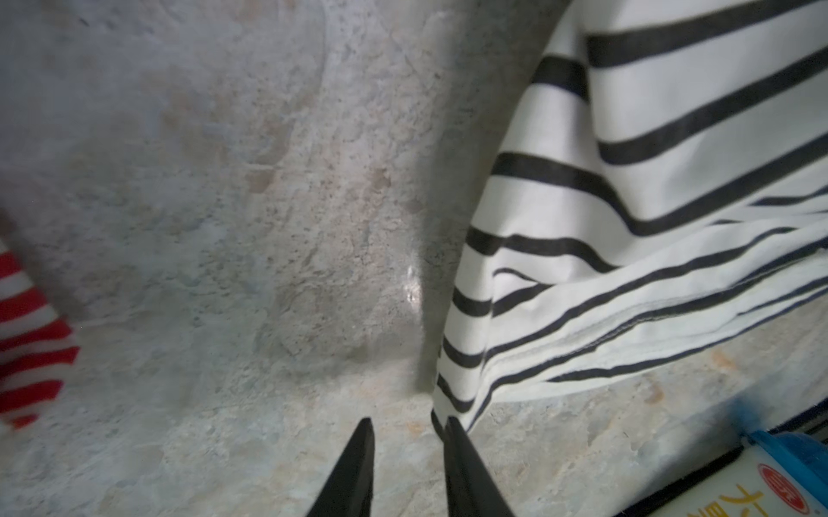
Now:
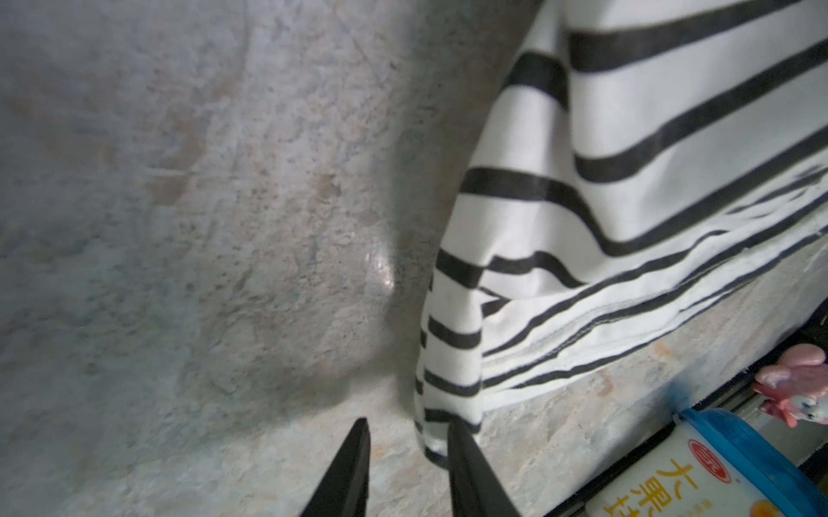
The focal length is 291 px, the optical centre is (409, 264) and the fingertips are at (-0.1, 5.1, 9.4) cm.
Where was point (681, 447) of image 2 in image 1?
[749, 472]
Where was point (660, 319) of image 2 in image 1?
[713, 320]
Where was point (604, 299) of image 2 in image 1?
[647, 296]
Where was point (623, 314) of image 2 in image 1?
[670, 312]
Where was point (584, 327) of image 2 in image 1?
[626, 323]
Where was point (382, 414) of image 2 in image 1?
[420, 392]
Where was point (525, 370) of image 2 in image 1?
[560, 362]
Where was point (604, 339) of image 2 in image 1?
[649, 338]
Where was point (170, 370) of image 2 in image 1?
[251, 329]
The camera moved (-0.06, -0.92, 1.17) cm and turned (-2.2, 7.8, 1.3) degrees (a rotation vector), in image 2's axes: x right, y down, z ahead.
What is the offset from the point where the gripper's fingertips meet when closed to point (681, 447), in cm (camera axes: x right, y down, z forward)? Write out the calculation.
Same point in image 1: (749, 472)
Lens distortion: small
Without the rotation = (749, 472) rotated by (2.2, -7.8, -1.3) degrees = (665, 424)
Parallax in y = 424 - 447 = -23 px
Pixels from centre = 424 - 264 = 160 px
Depth = (focal length × move down - pixels from centre × move ahead) / parallax = (291 × (-0.92) - 160 × 1.17) / (-23) = (-267.72 - 187.2) / (-23) = -454.92 / (-23) = 19.8 cm
Right of the camera ≈ 18.6 cm
Down from the camera ≈ 11.7 cm
Offset = (right, down, depth) - fingertips = (18.6, 11.7, 19.8) - (-0.1, 5.1, 9.4) = (18.7, 6.6, 10.4) cm
Is that point where the fingertips would close? no
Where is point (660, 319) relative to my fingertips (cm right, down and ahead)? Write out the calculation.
Same point in image 1: (713, 320)
Lens distortion: small
Without the rotation = (713, 320) rotated by (2.2, -7.8, -1.3) degrees = (640, 297)
Parallax in y = 297 - 319 = -22 px
Pixels from centre = 297 - 264 = 33 px
Depth = (focal length × move down - pixels from centre × move ahead) / parallax = (291 × (-0.92) - 33 × 1.17) / (-22) = (-267.72 - 38.61) / (-22) = -306.33 / (-22) = 13.9 cm
Right of the camera = (x - centre x) × depth / focal length = (660 - 409) × 13.9 / 291 = 12.0 cm
Down from the camera = (y - centre y) × depth / focal length = (319 - 264) × 13.9 / 291 = 2.6 cm
Offset = (right, down, depth) - fingertips = (12.0, 2.6, 13.9) - (-0.1, 5.1, 9.4) = (12.1, -2.5, 4.5) cm
Is that point where the fingertips would close? no
